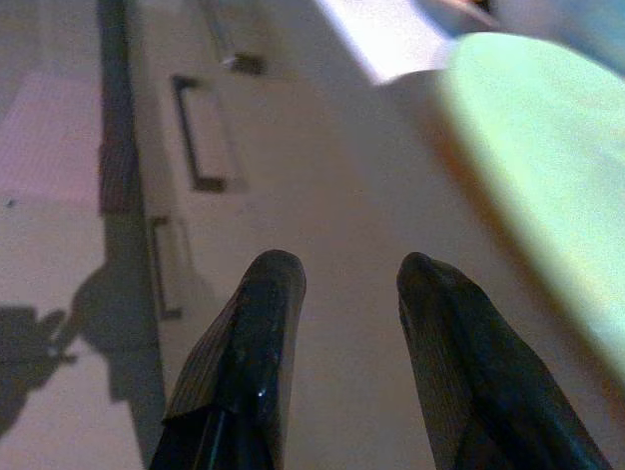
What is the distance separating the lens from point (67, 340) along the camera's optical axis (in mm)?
735

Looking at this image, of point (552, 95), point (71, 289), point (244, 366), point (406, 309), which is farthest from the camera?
point (71, 289)

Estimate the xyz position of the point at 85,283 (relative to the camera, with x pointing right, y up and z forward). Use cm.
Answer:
(-46.2, -9.9, 80.7)

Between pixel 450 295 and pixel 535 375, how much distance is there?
1.9cm

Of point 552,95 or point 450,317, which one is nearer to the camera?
point 450,317

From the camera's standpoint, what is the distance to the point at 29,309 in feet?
2.443

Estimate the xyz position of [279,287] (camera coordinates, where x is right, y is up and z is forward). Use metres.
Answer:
(-0.007, -0.010, 0.077)

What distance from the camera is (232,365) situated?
0.199 feet

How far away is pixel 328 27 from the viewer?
189mm

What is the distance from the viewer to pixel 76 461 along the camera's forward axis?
2.098 feet

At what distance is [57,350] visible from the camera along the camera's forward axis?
0.719m

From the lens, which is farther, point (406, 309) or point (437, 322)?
point (406, 309)

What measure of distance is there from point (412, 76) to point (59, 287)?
33.20 inches

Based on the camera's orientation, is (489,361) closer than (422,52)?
Yes

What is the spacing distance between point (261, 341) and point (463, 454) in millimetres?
37

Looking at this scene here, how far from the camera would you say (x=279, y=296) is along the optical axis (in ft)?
0.245

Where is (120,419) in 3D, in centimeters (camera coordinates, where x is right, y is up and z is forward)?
(-33.8, -32.4, 69.4)

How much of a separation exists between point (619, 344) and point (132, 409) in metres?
0.791

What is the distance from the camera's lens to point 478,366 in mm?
61

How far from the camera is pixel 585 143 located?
15.6cm

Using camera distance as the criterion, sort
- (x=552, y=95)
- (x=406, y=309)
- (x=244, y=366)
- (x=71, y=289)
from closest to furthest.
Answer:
(x=244, y=366)
(x=406, y=309)
(x=552, y=95)
(x=71, y=289)

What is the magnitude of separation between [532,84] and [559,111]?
0.016 metres
